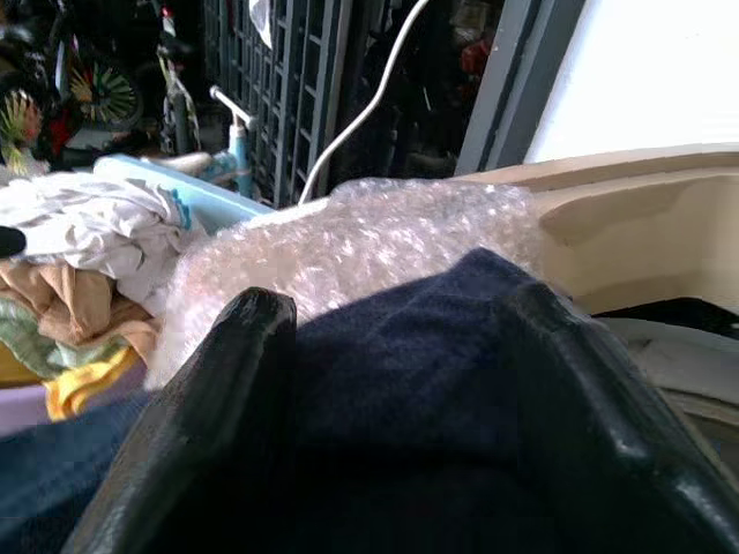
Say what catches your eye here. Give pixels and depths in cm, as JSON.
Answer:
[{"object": "navy garment", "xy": [404, 381], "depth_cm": 8.8}]

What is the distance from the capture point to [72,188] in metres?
0.471

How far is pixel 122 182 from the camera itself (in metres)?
0.495

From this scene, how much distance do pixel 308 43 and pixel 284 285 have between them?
132.9 cm

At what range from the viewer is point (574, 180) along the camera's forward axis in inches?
9.10

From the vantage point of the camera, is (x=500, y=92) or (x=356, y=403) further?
(x=500, y=92)

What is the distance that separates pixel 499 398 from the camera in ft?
0.295

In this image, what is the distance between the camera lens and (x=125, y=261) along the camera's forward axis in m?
0.447

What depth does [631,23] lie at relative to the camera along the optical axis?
1.866 ft

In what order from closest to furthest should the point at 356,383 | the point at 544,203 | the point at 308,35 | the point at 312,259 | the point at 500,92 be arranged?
the point at 356,383 → the point at 312,259 → the point at 544,203 → the point at 500,92 → the point at 308,35

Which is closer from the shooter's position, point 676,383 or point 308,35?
point 676,383

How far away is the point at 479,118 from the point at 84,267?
0.554 m

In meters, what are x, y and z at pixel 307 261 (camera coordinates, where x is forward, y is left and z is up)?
(0.141, 0.018, 0.002)

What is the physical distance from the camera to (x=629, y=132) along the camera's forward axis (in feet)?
1.911

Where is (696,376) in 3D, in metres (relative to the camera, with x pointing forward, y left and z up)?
(0.334, -0.241, -0.080)

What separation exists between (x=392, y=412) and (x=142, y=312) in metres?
0.450

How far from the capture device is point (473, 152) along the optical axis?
726mm

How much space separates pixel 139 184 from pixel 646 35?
0.617 m
